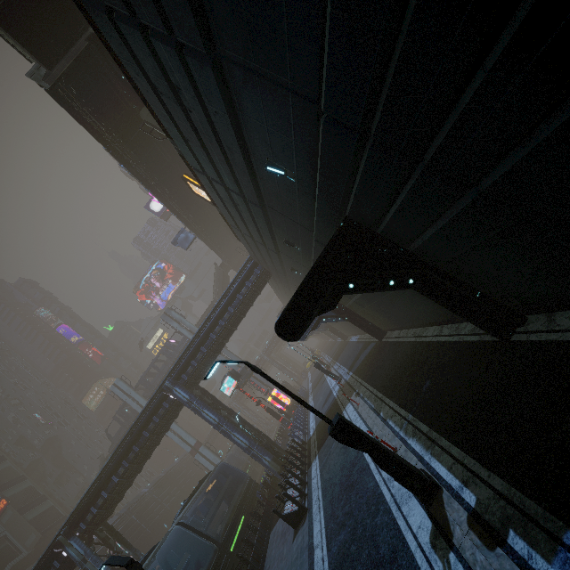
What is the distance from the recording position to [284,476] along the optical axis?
16391mm

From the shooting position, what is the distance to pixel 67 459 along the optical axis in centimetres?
6744

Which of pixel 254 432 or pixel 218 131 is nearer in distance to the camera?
pixel 218 131

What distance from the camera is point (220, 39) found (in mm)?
5020

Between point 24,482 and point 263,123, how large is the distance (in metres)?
81.7

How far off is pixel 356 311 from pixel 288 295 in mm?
17116

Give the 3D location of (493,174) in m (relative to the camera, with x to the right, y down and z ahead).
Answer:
(2.95, -1.56, 4.02)

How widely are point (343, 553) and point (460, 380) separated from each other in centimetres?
591

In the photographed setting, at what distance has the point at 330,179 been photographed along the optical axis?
6484mm

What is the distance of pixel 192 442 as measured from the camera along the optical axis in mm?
44656

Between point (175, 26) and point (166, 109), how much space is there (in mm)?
3757

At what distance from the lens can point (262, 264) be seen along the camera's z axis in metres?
24.4

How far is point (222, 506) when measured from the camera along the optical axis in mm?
31047

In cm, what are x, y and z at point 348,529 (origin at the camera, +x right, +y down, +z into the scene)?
(192, 737, 859)

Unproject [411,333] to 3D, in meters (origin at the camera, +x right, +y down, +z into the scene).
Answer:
(6.19, 2.38, 13.99)

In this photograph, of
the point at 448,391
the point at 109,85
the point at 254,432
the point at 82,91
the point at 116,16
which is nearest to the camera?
the point at 116,16

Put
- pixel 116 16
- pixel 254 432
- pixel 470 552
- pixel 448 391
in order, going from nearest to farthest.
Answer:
pixel 470 552, pixel 116 16, pixel 448 391, pixel 254 432

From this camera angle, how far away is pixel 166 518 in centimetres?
4578

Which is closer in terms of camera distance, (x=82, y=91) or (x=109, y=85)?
(x=82, y=91)

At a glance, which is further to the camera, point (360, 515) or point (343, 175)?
point (360, 515)

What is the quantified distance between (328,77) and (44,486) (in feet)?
323

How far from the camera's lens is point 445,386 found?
8250 millimetres

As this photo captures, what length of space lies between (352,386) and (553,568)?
51.8 feet
